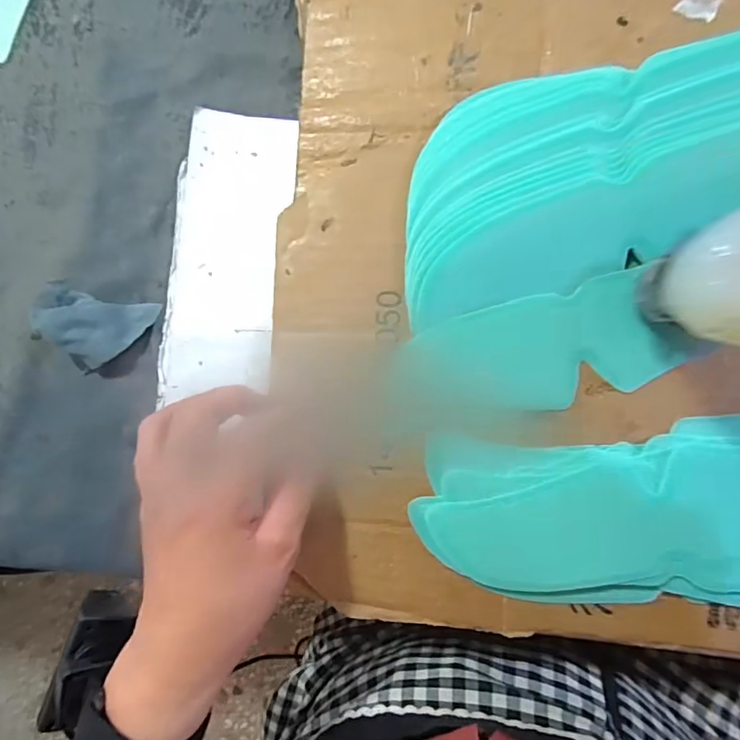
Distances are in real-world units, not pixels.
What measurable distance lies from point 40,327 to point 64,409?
57mm

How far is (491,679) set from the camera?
1.045ft

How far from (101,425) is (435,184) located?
0.832 feet

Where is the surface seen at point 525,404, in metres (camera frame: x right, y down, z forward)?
(0.087, 0.021, 0.294)

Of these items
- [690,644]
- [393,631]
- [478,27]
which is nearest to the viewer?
[690,644]

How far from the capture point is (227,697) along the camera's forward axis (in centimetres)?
98.4

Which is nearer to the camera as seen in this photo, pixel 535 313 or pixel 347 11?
pixel 535 313

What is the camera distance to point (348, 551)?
0.295 metres

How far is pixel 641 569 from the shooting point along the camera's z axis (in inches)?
10.74

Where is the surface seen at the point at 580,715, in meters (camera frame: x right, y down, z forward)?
(0.127, 0.210, 0.305)

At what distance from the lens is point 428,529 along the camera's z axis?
0.944ft

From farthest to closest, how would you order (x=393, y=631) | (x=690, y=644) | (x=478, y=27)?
(x=393, y=631) → (x=478, y=27) → (x=690, y=644)

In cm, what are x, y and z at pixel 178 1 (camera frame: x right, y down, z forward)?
(-12.8, -24.3, 34.7)

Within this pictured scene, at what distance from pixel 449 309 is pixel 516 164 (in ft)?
0.276

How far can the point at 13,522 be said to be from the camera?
0.321 meters

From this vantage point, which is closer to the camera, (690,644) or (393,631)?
(690,644)

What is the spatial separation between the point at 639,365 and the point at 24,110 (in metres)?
0.428

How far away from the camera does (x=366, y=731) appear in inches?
12.17

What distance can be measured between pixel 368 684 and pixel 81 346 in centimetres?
29.7

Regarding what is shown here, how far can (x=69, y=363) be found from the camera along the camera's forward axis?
1.076ft

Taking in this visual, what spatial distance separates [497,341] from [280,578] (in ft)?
0.569

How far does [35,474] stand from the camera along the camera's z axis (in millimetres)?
323

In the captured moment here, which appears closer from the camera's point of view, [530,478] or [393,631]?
[530,478]
